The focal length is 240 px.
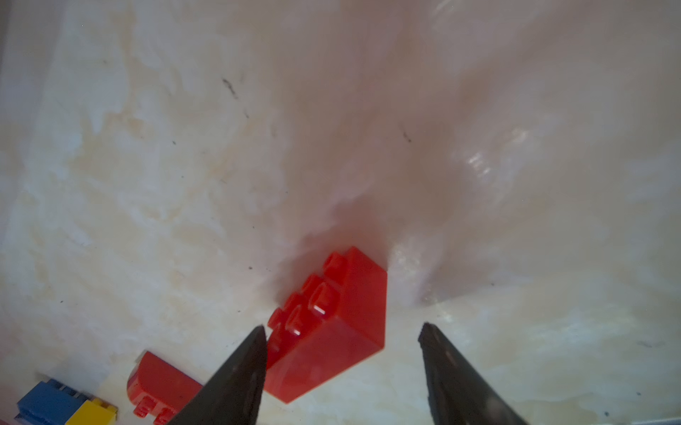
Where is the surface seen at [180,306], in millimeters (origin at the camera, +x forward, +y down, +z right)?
(142, 57, -97)

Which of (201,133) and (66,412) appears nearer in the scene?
(201,133)

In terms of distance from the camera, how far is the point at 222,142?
0.088 meters

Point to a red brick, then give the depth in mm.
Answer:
[354,294], 80 mm

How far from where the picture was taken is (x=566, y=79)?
0.201ft

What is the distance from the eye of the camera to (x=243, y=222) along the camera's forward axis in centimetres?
10.3

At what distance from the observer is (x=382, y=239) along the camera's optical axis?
0.094 meters

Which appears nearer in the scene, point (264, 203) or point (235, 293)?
point (264, 203)

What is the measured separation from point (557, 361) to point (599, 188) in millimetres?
80

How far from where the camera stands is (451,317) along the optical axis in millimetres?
106

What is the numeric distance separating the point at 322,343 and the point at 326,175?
5.3cm

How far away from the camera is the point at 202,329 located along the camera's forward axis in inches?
5.87

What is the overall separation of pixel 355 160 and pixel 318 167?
14 mm

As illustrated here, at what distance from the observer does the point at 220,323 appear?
143 mm

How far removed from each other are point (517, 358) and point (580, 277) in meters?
0.049

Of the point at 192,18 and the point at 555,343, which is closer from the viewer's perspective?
the point at 192,18

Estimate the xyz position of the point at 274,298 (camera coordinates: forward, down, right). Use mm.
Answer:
(122, 46, -35)

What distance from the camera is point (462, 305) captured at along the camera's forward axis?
0.101 m
